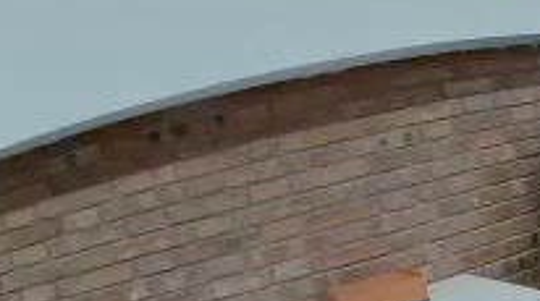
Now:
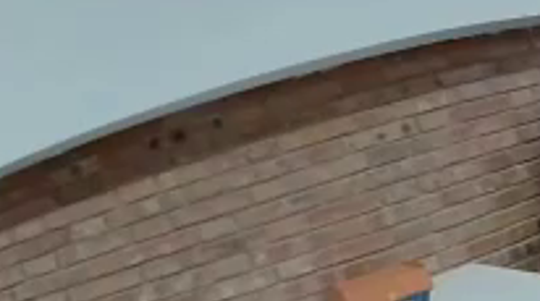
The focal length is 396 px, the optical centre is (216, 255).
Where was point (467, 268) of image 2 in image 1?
[462, 279]
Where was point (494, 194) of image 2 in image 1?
[490, 207]
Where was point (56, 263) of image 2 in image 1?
[46, 253]
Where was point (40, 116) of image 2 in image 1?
[39, 102]
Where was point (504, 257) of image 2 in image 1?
[497, 270]
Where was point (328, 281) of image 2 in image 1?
[323, 285]
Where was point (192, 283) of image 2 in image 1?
[185, 281]
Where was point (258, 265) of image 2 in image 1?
[253, 266]
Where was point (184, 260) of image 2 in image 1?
[178, 257]
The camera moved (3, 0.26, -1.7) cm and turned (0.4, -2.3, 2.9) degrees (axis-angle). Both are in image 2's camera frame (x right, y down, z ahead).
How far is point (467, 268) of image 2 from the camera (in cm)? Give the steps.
Same point in image 1: (462, 279)
Lens distortion: too large to triangulate
Depth ≈ 104.0 cm
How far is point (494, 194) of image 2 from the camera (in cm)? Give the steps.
Same point in image 1: (490, 207)
Lens distortion: too large to triangulate
Depth ≈ 107.6 cm
